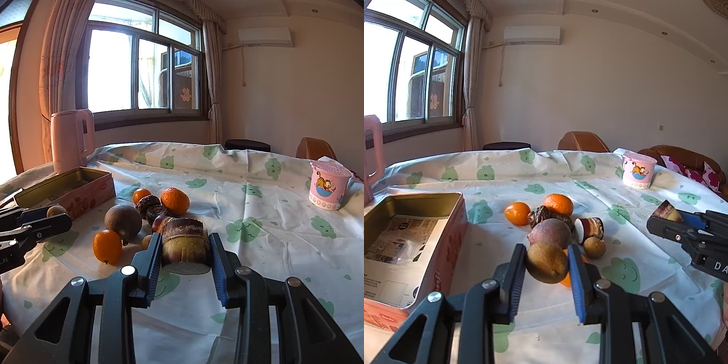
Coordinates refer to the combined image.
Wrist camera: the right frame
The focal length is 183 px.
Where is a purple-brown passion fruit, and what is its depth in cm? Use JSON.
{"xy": [549, 233], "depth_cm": 18.5}
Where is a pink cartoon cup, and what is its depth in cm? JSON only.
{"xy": [638, 172], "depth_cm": 44.6}
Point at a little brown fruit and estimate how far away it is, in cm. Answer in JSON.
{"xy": [594, 247], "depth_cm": 20.2}
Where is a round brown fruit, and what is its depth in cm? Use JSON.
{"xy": [547, 263], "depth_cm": 10.3}
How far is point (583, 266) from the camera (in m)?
0.094
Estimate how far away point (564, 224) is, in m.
0.201
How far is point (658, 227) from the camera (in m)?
0.154
